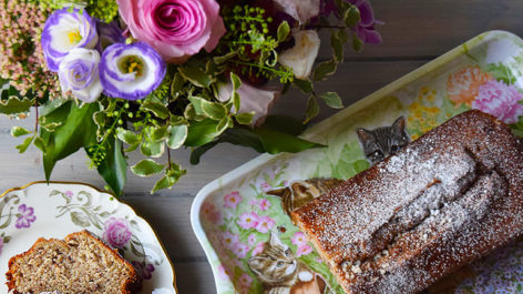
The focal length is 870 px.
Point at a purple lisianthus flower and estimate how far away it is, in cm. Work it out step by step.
Position in the image: (131, 70)
Endpoints: (100, 74), (165, 66)
Span in the image = √((165 - 100)² + (74 - 66)²) = 65 px
True span ≈ 4.3 cm
Distance = focal length × true span / span in the image = 870 × 4.3 / 65 = 57.6 cm
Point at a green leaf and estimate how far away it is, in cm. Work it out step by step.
Position in the image: (69, 133)
Endpoints: (45, 175), (89, 103)
Span in the image = √((89 - 45)² + (175 - 103)²) = 84 px
True span ≈ 6.2 cm
Distance = focal length × true span / span in the image = 870 × 6.2 / 84 = 64.2 cm
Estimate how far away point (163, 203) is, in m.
0.807
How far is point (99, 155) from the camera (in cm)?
66.7
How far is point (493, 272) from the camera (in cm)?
76.7
